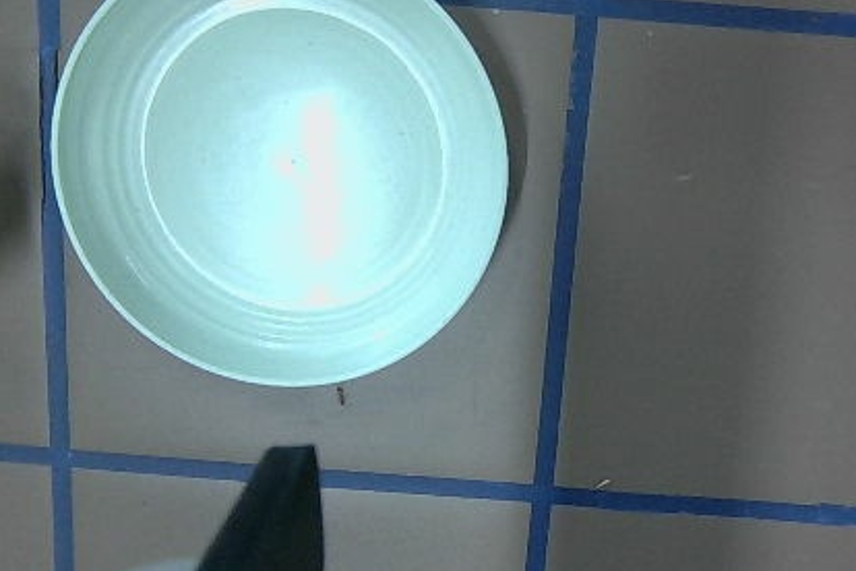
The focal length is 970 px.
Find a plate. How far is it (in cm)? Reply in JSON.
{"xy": [282, 168], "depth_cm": 43.8}
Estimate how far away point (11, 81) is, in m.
0.437
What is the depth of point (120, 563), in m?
0.492
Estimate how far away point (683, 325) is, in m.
0.460
